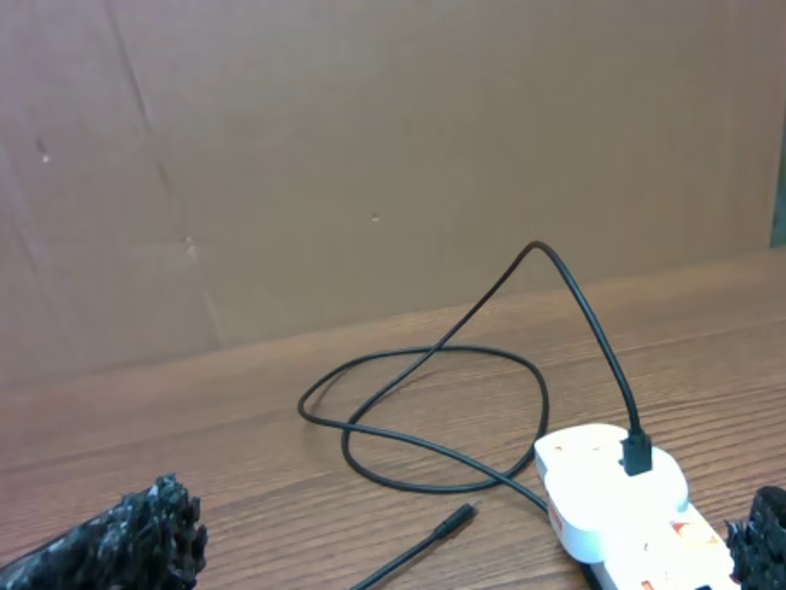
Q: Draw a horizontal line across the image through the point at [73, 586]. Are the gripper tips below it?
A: no
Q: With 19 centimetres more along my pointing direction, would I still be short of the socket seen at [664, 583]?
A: no
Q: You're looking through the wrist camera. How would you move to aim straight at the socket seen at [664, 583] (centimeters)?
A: 8.6 centimetres to the right, then 15.1 centimetres down
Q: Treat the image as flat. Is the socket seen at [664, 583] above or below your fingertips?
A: below
